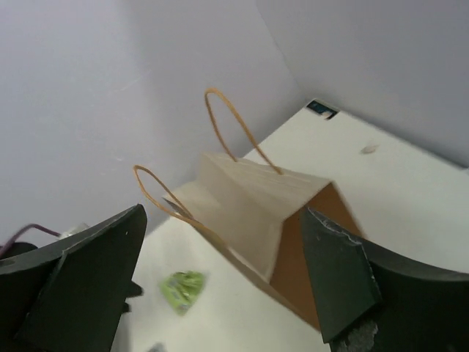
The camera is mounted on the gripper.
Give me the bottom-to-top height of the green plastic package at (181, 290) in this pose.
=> 0.028 m
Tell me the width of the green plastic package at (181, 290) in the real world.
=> 0.094 m
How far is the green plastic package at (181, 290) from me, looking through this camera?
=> 0.606 m
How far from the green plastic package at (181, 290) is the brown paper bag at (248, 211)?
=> 0.410 m
